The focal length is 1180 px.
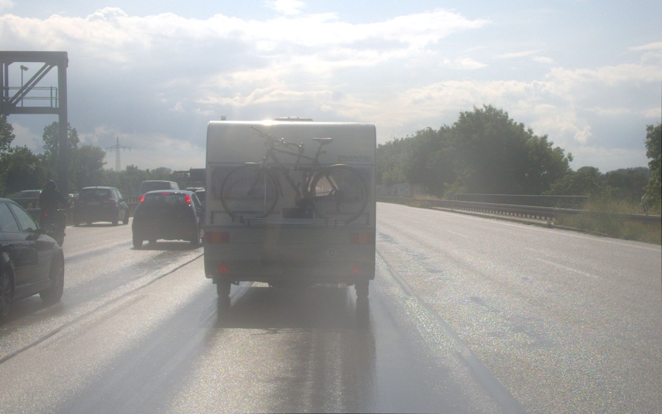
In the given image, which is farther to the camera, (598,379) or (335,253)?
(335,253)

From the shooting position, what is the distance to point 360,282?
14680 millimetres

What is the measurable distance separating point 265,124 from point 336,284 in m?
2.20

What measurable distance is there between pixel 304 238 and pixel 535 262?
457 inches

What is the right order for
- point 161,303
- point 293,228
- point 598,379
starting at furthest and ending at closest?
point 161,303, point 293,228, point 598,379

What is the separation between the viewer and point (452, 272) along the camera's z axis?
2180 centimetres

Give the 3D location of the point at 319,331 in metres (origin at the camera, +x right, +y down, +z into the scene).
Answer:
(-0.12, 1.57, 14.54)

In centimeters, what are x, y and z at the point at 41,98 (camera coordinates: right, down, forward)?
(-1379, -499, 5679)

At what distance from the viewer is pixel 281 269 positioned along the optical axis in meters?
14.5

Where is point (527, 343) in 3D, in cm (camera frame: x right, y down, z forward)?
(194, 136, 1149)

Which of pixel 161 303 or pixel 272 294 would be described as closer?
pixel 161 303

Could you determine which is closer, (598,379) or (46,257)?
(598,379)

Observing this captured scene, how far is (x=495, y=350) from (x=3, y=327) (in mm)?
5162

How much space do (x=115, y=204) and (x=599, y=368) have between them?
3851 cm

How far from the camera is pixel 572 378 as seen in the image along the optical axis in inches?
376

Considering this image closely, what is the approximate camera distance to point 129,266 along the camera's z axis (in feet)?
74.0

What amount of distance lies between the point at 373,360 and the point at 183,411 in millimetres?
6473

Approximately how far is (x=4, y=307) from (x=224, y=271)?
2.77 metres

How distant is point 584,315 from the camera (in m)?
14.2

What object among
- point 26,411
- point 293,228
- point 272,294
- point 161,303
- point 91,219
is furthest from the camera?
point 91,219

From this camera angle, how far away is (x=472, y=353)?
35.9ft

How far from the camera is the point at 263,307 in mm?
14597

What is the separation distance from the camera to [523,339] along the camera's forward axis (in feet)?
40.2
